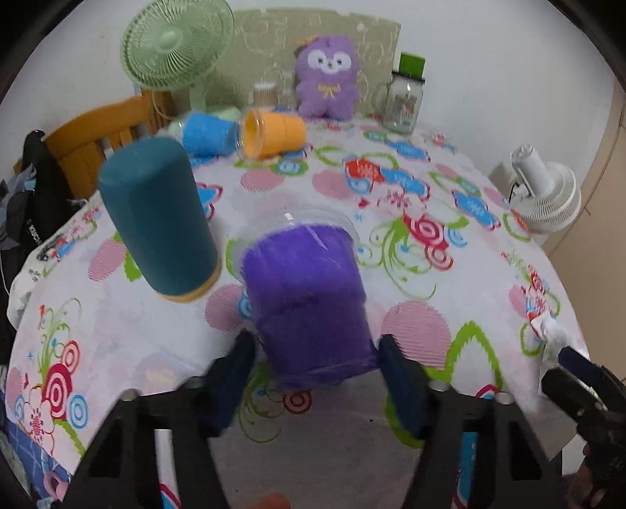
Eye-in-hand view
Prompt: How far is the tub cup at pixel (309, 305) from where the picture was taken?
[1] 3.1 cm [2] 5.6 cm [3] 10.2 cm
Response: 3

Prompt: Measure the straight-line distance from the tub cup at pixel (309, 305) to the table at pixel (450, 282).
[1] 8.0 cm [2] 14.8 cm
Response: 2

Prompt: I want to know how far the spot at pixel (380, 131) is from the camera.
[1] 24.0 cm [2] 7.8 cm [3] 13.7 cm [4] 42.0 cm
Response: 4

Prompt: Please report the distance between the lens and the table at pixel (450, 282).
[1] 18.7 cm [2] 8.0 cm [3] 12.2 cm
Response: 1

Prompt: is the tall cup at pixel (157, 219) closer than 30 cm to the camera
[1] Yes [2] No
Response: 1

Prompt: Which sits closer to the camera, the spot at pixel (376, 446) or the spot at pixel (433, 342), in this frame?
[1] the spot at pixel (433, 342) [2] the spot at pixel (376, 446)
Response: 2

